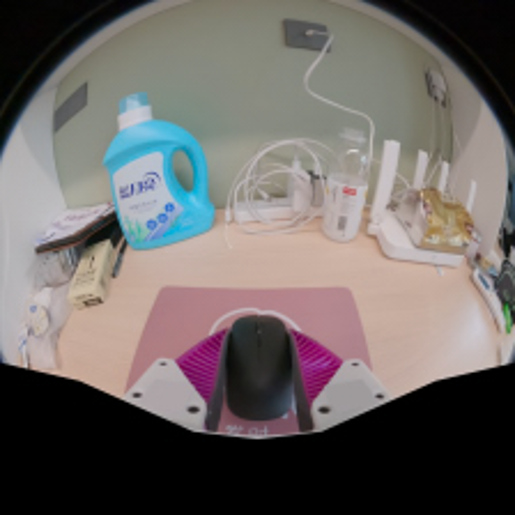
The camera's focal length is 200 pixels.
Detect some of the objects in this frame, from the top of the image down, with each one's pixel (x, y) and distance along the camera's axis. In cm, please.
white cable: [251, 173]; 37.7 cm
clear plastic bottle: [346, 185]; 25.4 cm
white power strip: [274, 208]; 36.3 cm
blue detergent bottle: [152, 210]; 29.0 cm
pink mouse pad: [180, 318]; 22.4 cm

